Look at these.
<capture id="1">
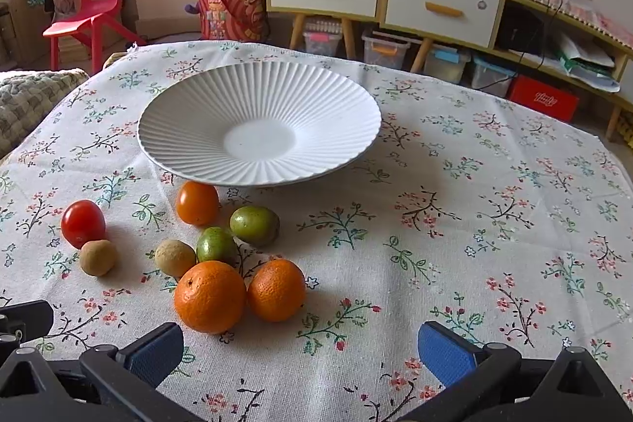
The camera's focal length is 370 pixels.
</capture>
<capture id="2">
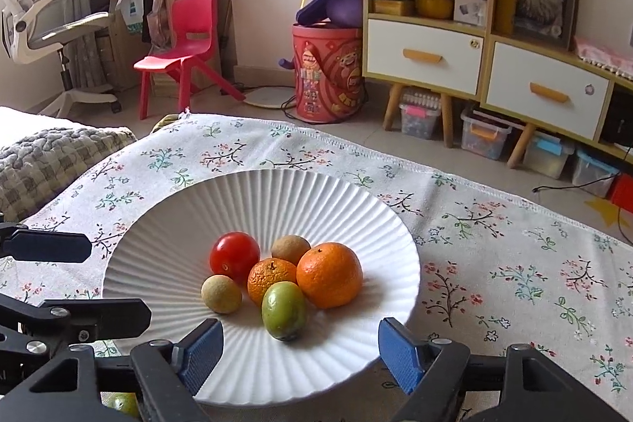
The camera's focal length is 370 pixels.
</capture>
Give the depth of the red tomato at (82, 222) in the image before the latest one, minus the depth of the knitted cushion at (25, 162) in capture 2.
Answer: -14.0 cm
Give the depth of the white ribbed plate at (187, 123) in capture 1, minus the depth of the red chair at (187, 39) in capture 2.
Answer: -100.6 cm
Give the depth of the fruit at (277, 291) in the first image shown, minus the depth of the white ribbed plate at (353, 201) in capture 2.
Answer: -8.5 cm
